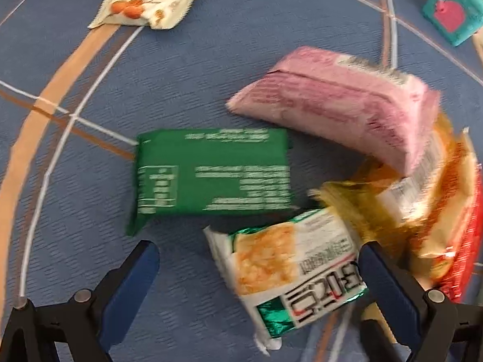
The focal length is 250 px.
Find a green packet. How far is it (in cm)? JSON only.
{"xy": [209, 179], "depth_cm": 10.8}
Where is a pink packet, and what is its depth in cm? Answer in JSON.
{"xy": [335, 106], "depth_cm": 10.8}
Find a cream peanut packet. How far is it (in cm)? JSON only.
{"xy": [148, 2], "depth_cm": 14.0}
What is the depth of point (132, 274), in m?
0.079
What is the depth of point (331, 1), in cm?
18.8
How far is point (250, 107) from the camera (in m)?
0.135
